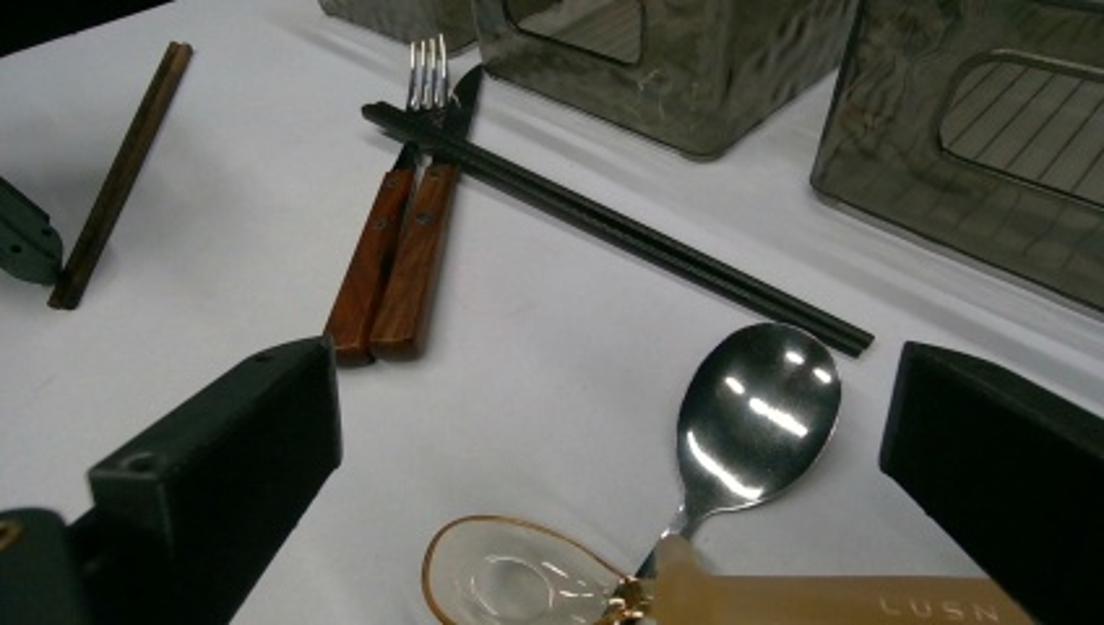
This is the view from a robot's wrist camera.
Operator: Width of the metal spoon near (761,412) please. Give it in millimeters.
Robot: 35
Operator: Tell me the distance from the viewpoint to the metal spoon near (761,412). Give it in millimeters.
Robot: 141
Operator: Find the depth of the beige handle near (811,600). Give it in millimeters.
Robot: 111
